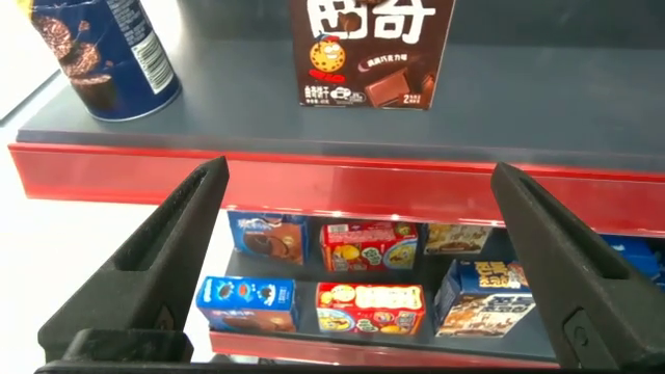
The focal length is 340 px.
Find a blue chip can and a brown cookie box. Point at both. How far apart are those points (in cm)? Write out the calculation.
Blue chip can: at (104, 57), depth ~ 20.3 cm
Brown cookie box: at (371, 52), depth ~ 20.3 cm
Difference in the image plane ~ 16.2 cm
Depth difference = 20.3 - 20.3 = 0.0 cm
Straight-line distance = sqrt(difference in the image plane**2 + depth difference**2) = sqrt(16.2**2 + 0.0**2) = 16.2 cm
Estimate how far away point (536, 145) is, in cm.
20.5
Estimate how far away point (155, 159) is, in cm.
22.0
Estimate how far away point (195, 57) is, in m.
0.289
